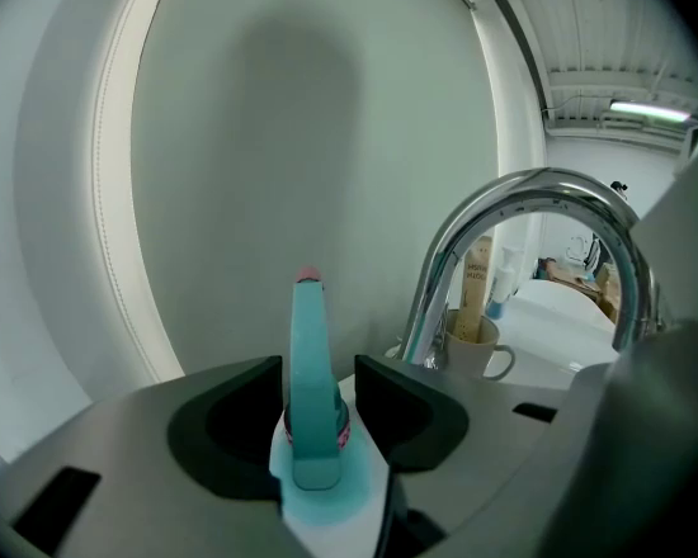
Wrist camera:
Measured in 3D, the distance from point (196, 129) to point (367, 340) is 502 mm.
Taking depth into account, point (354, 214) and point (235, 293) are 236 mm apart.
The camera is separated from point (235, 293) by 247 mm.
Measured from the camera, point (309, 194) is 269 mm away.
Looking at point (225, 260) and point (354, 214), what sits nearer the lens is point (225, 260).
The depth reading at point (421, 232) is 462 mm.
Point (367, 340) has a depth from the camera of 451 mm.
